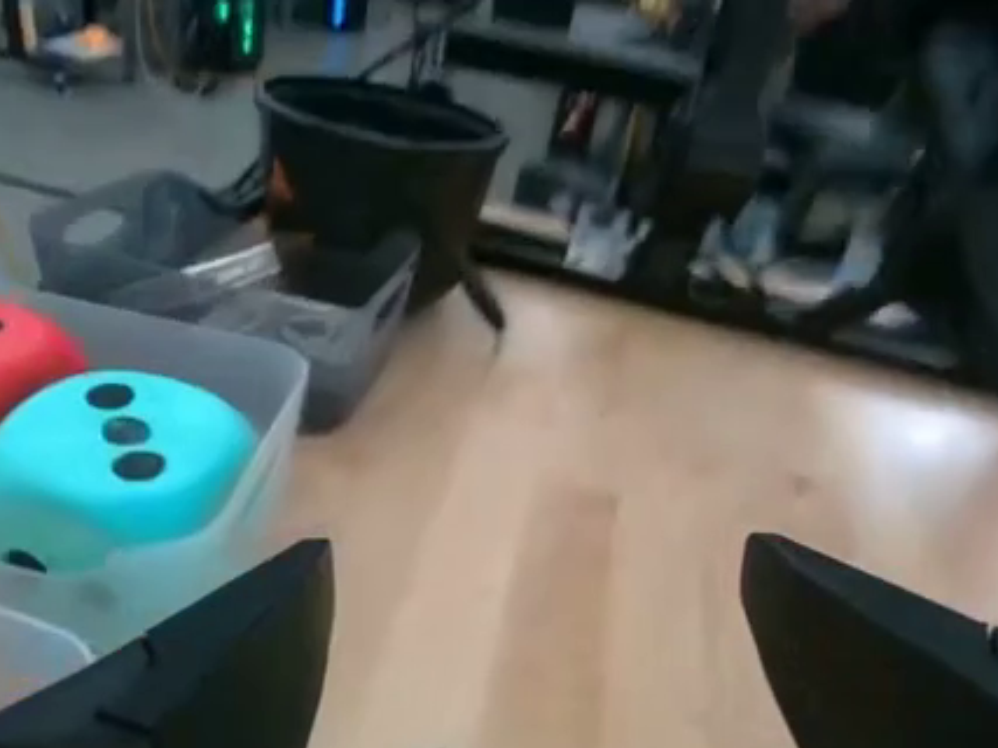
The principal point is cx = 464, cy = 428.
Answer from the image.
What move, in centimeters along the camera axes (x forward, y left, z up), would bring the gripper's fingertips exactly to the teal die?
(14.6, 13.0, 0.6)

